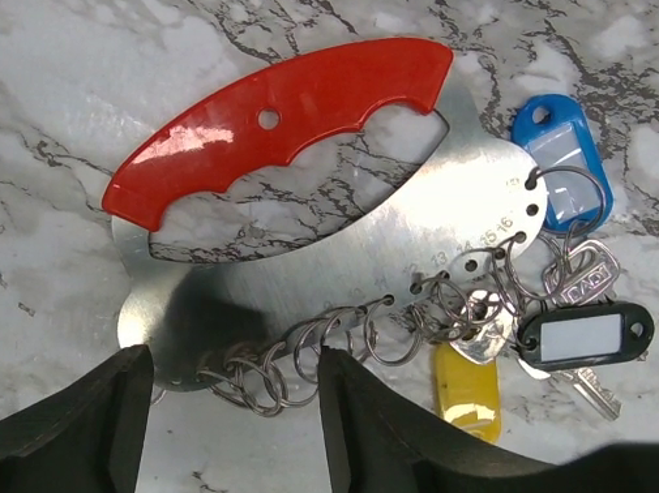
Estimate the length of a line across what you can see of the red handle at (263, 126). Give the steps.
Real size ≈ 11.7 cm
Opposite edges: (105, 195), (446, 47)
Size in pixels = √((446 − 105)² + (195 − 47)²) = 372 px
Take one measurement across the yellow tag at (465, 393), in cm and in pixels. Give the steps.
Real size ≈ 2.2 cm
Opposite edges: (437, 395), (497, 392)
Size in pixels = √((497 − 437)² + (395 − 392)²) = 60 px
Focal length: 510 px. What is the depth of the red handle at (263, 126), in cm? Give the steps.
Depth = focal length × real size / size in pixels = 510 × 11.7 / 372 = 16.0 cm
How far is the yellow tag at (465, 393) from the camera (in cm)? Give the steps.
Depth = focal length × real size / size in pixels = 510 × 2.2 / 60 = 18.7 cm
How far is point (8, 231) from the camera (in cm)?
17.0
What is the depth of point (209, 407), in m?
0.188
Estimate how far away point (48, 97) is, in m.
0.160
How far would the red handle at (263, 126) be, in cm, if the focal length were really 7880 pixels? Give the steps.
Depth = focal length × real size / size in pixels = 7880 × 11.7 / 372 = 247.8 cm
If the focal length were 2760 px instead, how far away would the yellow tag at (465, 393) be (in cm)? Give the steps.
Depth = focal length × real size / size in pixels = 2760 × 2.2 / 60 = 101.2 cm
